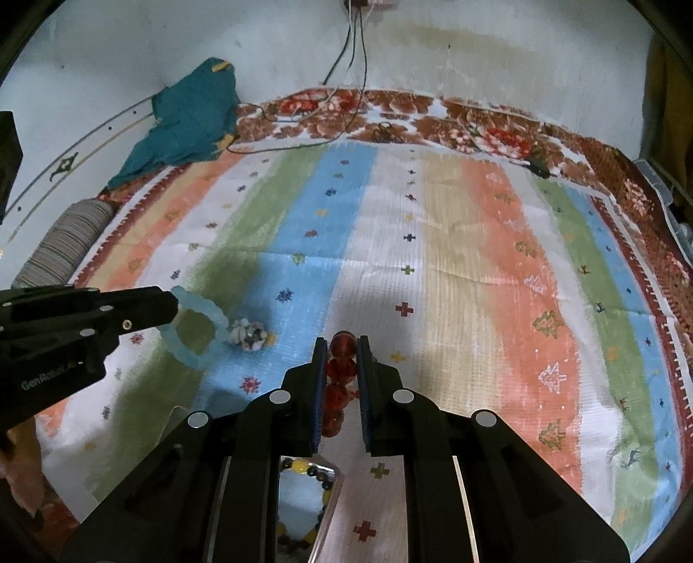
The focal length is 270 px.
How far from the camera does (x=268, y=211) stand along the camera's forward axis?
1.404 ft

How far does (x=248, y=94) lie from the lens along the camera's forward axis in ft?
2.622

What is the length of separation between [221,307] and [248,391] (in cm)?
11.8

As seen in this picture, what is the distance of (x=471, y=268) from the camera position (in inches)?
12.55

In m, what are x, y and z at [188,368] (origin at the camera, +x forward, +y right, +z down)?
(0.249, -0.176, 0.096)

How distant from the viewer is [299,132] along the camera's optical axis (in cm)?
66.0

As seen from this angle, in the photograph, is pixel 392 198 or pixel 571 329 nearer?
pixel 571 329

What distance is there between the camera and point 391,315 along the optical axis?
0.284 metres

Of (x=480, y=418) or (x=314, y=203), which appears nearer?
(x=480, y=418)

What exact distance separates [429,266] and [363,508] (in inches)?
10.94

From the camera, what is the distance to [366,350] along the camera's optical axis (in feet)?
0.348

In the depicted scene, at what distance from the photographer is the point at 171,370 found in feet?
0.806

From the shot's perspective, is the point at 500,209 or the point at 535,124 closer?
the point at 500,209

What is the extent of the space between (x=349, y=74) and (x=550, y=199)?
28.89 inches

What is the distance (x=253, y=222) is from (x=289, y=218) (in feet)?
0.202

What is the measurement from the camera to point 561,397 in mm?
202

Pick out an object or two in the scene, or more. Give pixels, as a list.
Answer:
- red bead bracelet (342, 368)

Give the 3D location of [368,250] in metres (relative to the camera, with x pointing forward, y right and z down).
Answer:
(0.351, 0.030, -0.044)
